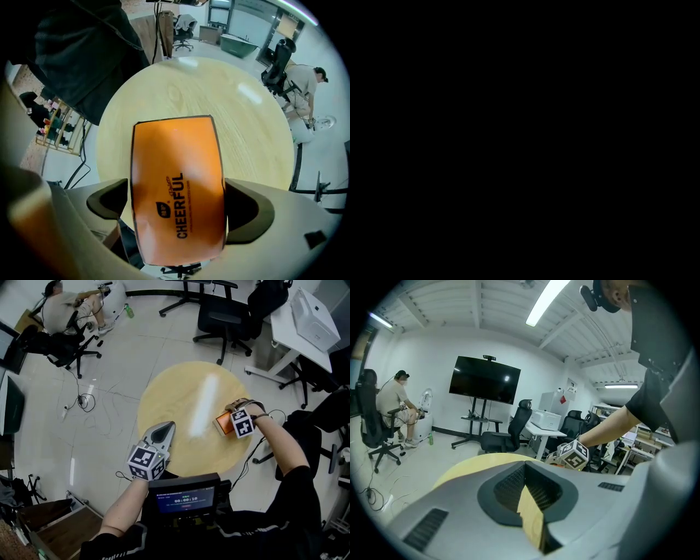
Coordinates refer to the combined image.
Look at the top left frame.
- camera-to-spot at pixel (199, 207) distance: 3 inches.
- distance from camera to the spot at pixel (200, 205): 3 inches.
